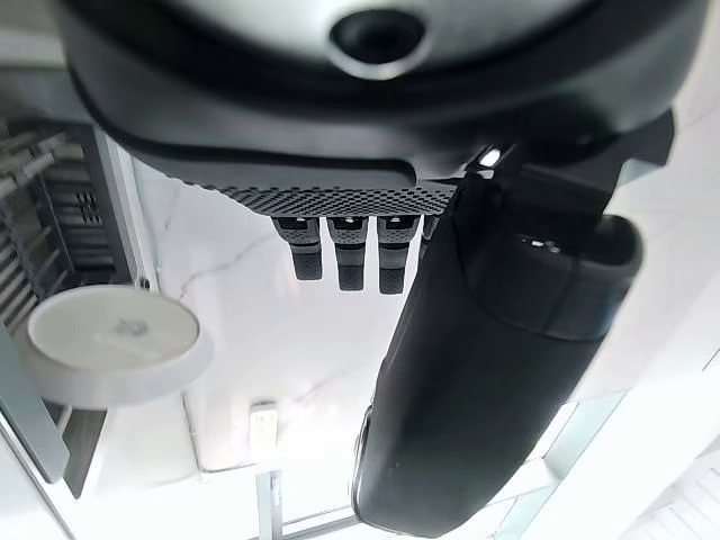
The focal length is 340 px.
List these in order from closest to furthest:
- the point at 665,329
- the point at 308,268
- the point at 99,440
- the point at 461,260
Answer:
the point at 461,260 < the point at 308,268 < the point at 99,440 < the point at 665,329

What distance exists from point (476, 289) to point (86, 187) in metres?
0.534

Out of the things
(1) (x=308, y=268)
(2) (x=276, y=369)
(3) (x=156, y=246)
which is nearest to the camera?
(1) (x=308, y=268)

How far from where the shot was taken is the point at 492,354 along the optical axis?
2.65 inches

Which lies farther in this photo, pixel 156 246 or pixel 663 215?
pixel 663 215

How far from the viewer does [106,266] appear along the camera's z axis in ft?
1.551

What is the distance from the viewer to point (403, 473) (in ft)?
0.278

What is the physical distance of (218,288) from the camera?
709mm

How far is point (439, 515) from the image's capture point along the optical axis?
0.293 ft

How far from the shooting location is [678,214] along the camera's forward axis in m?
0.982

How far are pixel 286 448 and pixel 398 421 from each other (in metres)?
1.156

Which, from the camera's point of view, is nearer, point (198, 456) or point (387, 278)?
point (387, 278)

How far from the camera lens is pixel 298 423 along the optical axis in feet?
3.433

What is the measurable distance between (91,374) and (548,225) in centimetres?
40.0

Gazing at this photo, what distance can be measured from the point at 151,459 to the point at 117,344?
56.5 cm

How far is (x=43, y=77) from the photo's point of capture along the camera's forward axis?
1.160 ft

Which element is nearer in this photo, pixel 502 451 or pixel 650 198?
pixel 502 451

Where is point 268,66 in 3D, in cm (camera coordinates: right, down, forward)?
(-1.6, -3.2, 5.0)

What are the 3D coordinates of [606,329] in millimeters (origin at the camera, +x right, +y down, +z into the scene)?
(44, 9, 64)

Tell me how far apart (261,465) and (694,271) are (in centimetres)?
154.6

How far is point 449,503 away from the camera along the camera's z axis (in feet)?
0.283

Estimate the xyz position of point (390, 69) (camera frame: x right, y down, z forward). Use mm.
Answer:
(2, -31, 49)

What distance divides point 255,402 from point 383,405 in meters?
0.937
